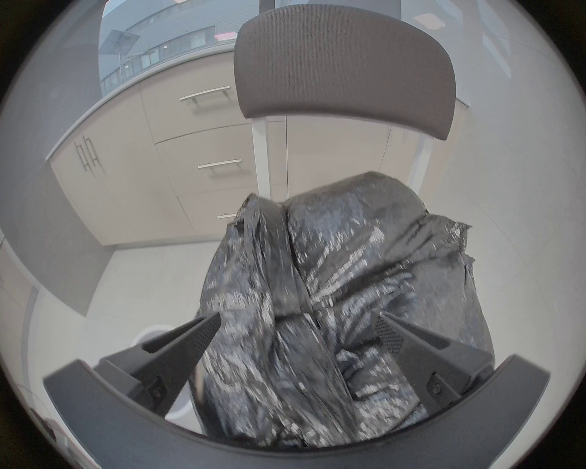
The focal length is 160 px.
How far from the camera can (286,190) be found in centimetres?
60.1

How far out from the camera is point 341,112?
0.207 m

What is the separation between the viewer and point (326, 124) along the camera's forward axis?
43.3 centimetres

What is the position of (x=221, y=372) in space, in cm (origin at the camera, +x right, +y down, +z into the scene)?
(-6.5, 12.5, 10.7)

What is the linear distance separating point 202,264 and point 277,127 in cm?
68.7

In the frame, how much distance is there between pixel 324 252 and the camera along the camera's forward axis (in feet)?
0.508

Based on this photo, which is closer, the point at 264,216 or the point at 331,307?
the point at 331,307

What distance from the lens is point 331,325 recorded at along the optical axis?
0.416ft

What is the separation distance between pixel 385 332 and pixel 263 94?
0.303 meters

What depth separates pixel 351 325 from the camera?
4.68 inches

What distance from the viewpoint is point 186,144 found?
1.343 ft

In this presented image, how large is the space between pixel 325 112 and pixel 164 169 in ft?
1.886

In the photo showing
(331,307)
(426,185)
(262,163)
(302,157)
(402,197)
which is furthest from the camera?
(426,185)

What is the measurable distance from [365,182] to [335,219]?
0.072 m

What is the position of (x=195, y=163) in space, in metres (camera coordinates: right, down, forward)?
(-0.335, -0.246, 0.463)

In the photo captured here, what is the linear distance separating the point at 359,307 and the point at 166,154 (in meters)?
0.667

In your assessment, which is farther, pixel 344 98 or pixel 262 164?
pixel 262 164

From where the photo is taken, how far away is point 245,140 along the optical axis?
44.2cm

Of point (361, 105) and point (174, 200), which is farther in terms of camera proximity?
point (174, 200)

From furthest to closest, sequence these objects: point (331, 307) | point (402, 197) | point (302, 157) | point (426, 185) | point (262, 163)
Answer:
point (426, 185) > point (302, 157) > point (262, 163) > point (402, 197) > point (331, 307)

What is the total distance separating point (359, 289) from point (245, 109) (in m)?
0.295

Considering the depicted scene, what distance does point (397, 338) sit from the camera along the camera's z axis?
63mm

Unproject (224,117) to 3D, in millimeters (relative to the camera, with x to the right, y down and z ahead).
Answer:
(-203, -348, 381)
